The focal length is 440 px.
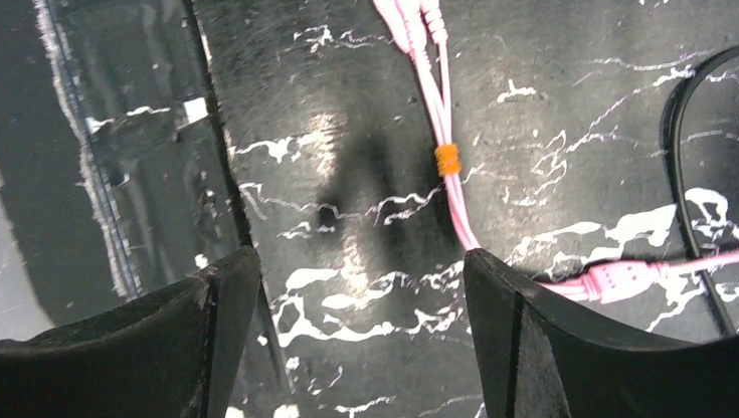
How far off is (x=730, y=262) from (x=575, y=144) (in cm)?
9.0

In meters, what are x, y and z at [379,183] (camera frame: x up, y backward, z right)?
(0.012, -0.201, 0.005)

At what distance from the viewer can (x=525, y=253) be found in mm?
200

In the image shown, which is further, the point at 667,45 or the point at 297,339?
the point at 297,339

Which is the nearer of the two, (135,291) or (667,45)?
(667,45)

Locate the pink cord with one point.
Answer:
[456, 204]

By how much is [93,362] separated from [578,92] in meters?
0.190

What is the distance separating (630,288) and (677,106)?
0.082m

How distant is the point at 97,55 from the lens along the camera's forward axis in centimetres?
20.6

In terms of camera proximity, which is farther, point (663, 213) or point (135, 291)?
point (135, 291)

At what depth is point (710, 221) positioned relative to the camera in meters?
0.188

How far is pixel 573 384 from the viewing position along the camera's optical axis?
0.217 feet

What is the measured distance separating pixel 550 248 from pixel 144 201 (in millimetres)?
197

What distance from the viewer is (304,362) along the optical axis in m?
0.225

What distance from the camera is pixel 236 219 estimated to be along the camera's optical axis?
0.215 m

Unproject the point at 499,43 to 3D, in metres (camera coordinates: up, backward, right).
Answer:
(0.070, -0.183, 0.055)

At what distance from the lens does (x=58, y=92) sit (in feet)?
0.687

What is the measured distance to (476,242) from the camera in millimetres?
198
